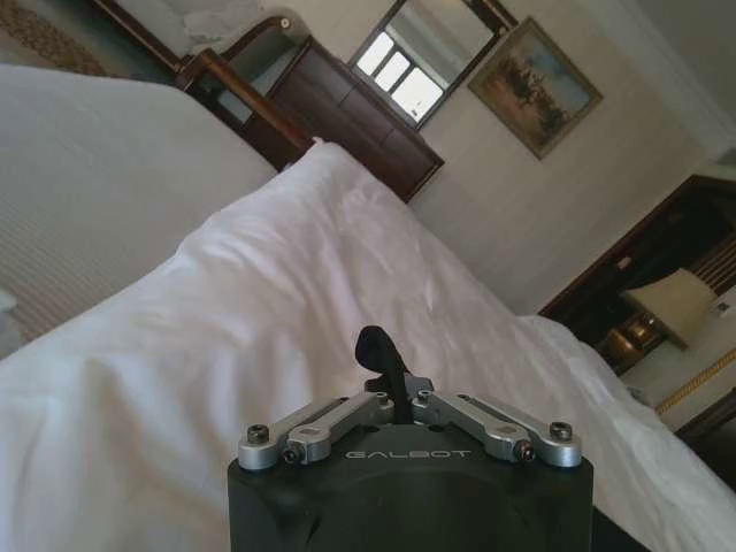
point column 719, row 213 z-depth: 3.42 m.
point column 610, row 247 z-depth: 3.72 m.
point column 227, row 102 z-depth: 3.33 m.
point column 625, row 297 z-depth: 2.61 m.
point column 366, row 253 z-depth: 0.75 m.
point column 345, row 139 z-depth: 2.98 m.
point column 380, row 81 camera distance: 3.27 m.
